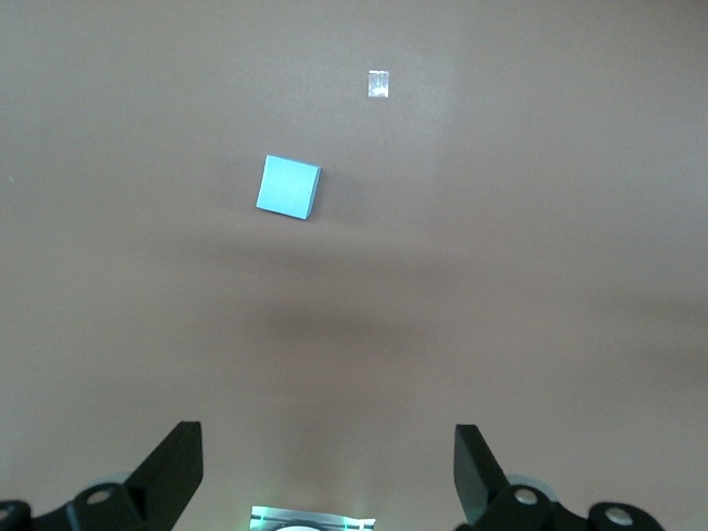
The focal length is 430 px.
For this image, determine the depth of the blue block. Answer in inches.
19.6 in
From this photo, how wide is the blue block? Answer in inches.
2.4 in
